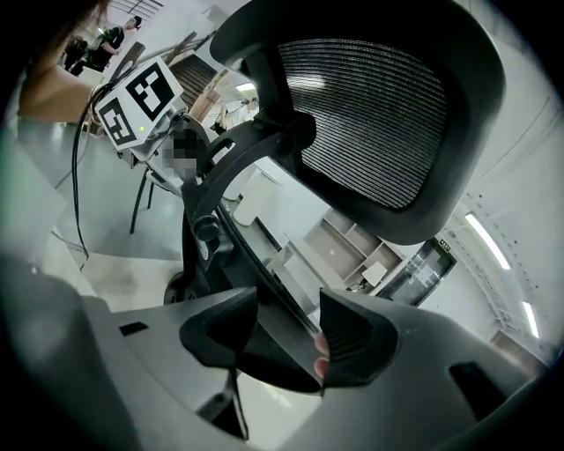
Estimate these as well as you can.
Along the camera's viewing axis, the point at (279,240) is 181 cm out.
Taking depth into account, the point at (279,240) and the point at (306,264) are 77 cm apart.
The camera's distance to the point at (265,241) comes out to 185 cm.
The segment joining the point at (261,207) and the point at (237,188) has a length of 69 cm.
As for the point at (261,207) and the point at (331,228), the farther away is the point at (261,207).
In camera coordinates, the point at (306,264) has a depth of 110 cm.
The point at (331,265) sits 138 cm from the camera.
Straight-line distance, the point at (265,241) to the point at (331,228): 91 cm.
